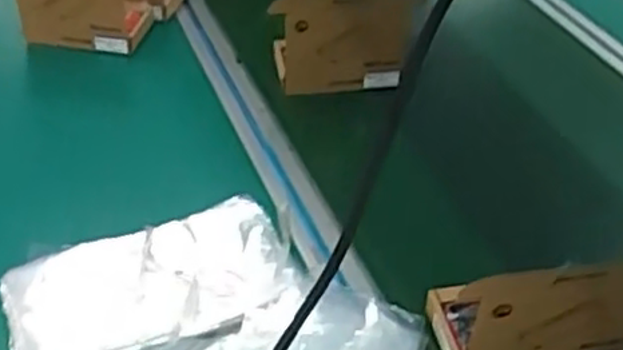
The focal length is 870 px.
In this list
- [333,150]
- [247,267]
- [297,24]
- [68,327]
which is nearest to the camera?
[68,327]

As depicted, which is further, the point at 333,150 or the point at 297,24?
the point at 333,150

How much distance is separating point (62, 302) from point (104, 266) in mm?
43

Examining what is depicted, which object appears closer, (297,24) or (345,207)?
(297,24)

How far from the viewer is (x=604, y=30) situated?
1329mm

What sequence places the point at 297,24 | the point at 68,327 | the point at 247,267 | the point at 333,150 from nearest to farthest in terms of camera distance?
the point at 68,327, the point at 247,267, the point at 297,24, the point at 333,150

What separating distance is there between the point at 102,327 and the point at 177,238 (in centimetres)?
10.9

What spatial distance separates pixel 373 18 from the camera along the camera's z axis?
881 mm

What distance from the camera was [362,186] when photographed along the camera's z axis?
41.02 inches

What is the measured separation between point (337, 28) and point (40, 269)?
0.388 metres

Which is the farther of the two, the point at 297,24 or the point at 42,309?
the point at 297,24

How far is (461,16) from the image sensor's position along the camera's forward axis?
138.8cm

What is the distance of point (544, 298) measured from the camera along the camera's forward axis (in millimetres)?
585

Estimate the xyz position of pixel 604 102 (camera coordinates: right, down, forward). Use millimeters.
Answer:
(525, -131, 1559)

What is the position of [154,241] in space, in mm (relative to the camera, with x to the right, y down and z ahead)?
(-130, 55, 716)

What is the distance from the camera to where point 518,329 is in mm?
605

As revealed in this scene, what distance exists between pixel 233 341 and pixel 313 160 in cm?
39.2

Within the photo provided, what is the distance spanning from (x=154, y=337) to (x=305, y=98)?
39.9cm

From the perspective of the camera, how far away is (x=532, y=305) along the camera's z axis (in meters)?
0.588

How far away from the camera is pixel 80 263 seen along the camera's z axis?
0.691 meters

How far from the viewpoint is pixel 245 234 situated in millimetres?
730

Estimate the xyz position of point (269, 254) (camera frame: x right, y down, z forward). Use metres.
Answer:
(-0.035, 0.065, 0.716)

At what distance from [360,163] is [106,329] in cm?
45.6
